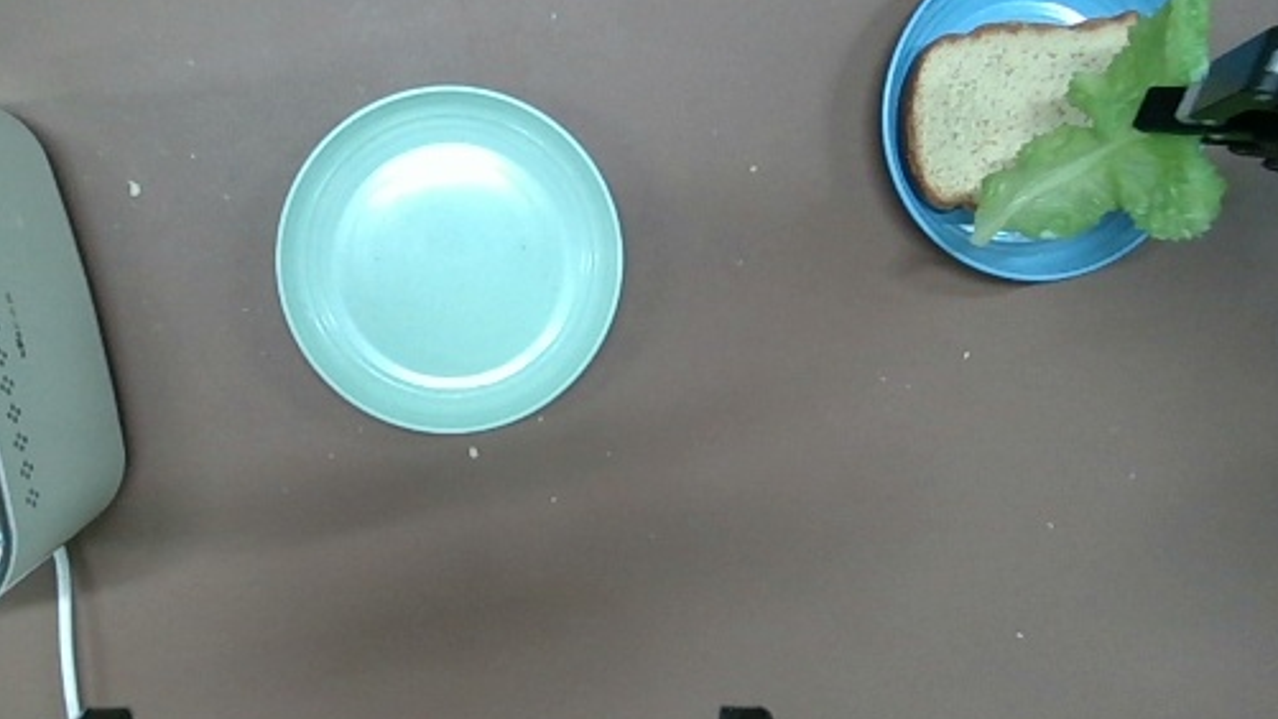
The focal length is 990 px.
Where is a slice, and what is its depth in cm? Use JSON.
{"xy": [985, 90], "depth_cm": 56.9}
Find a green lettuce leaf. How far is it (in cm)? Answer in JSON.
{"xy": [1082, 172], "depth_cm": 53.0}
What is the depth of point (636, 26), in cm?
57.7
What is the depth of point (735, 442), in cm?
61.3
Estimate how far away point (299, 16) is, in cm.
56.6
